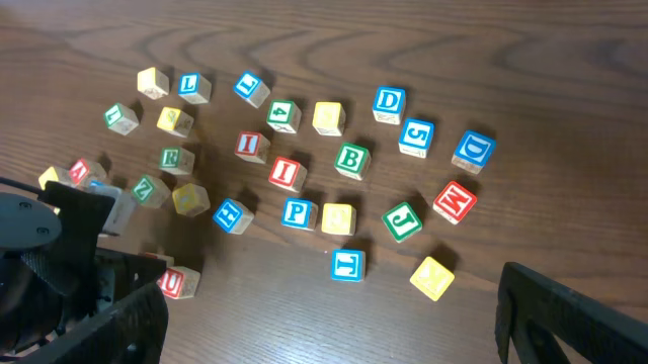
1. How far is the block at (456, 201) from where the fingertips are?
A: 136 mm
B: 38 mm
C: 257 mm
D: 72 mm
C
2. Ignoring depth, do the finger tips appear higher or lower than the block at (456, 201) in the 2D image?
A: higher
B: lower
B
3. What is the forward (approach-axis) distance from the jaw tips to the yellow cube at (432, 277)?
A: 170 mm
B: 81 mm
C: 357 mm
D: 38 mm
A
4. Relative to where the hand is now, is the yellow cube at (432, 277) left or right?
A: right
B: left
A
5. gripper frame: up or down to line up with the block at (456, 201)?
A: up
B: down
B
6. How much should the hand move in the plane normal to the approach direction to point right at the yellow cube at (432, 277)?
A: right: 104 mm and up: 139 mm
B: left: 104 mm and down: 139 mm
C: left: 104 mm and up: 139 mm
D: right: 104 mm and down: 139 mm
D
